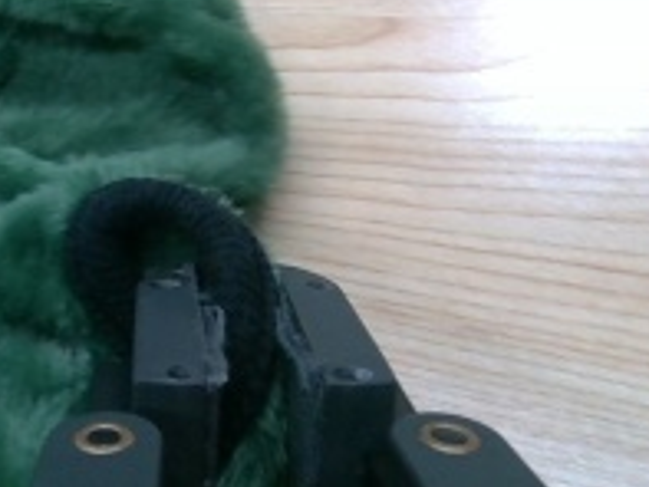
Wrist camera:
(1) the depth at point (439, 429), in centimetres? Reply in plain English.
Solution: Point (439, 429) is at a depth of 7 centimetres.
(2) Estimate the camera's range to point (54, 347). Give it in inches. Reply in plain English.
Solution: The depth of point (54, 347) is 4 inches.
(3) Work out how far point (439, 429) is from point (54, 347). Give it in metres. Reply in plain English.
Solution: The segment joining point (439, 429) and point (54, 347) has a length of 0.06 metres.
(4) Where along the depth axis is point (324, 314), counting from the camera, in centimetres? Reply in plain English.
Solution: From the lens, point (324, 314) is about 9 centimetres away.
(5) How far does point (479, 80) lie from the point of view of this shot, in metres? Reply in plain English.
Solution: Seen from the camera, point (479, 80) lies at a depth of 0.15 metres.
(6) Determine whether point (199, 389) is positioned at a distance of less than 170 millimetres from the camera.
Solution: yes
